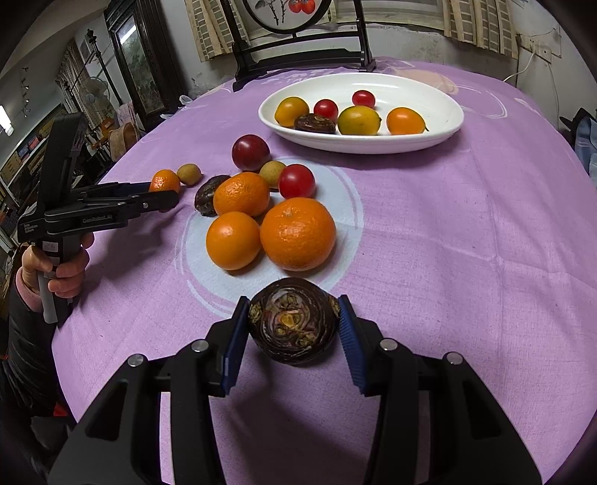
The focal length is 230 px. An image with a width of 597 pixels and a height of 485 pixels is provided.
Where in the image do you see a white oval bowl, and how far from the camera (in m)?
(440, 112), 0.218 m

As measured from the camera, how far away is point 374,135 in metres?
0.190

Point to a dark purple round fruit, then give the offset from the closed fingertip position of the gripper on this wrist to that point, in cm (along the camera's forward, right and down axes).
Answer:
(293, 323), offset (-3.1, -0.2, -0.1)

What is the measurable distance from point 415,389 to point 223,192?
6.28 inches

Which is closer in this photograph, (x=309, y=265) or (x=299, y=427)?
(x=299, y=427)

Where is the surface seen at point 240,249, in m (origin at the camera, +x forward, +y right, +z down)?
(0.139, -0.034, 0.004)

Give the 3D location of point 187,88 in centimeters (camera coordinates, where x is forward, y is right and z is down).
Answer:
(128.1, -80.3, -115.1)

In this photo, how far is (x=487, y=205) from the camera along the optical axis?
0.135 meters

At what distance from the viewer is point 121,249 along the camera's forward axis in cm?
20.7

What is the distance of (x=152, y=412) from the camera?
0.048 meters

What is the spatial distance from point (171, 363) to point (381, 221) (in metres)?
0.150

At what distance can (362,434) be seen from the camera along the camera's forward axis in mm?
79

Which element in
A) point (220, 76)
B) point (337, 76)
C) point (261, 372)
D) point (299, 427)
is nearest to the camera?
point (299, 427)

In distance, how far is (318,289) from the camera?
4.37 inches

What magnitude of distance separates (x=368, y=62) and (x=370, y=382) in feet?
1.835

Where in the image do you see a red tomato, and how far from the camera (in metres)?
[297, 182], 0.169 metres

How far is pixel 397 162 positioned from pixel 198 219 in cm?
19.2

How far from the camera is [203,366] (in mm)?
67

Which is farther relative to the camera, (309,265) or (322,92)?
(322,92)

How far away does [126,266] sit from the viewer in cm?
18.7
